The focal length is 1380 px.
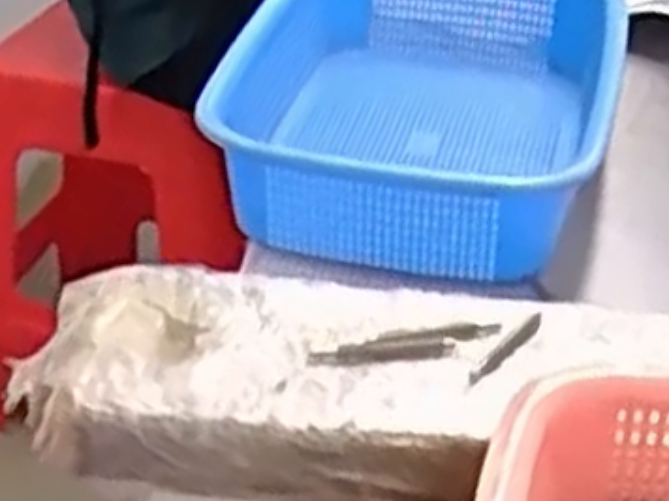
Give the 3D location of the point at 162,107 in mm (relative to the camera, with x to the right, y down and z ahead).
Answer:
(-178, -148, 1427)

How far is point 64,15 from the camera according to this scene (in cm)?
150.4

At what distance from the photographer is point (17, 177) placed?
1.57 meters

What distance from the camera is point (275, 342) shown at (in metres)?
0.58

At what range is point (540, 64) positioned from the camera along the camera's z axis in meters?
0.88

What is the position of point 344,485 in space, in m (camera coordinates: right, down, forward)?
(0.004, 0.092, 0.546)

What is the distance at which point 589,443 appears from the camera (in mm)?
521

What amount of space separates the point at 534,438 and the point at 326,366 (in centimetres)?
10.7

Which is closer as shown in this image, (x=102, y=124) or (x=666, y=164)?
(x=666, y=164)

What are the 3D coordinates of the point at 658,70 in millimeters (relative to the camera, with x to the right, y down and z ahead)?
(217, -121, 928)

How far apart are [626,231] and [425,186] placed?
15.2cm

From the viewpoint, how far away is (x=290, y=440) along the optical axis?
21.25 inches

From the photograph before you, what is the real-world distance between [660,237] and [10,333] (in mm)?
1048

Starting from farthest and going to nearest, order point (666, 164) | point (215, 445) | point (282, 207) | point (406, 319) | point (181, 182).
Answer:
point (181, 182) > point (666, 164) > point (282, 207) > point (406, 319) > point (215, 445)

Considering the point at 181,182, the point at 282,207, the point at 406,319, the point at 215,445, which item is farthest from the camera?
the point at 181,182

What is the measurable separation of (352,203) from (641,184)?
0.699ft

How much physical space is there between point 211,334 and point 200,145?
854 mm

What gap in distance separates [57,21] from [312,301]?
994 millimetres

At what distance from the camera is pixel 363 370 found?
1.866ft

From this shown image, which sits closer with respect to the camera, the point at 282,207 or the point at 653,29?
the point at 282,207

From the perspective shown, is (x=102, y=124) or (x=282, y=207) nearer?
(x=282, y=207)

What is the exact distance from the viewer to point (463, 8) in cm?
87.6

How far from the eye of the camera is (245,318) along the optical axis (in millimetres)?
600
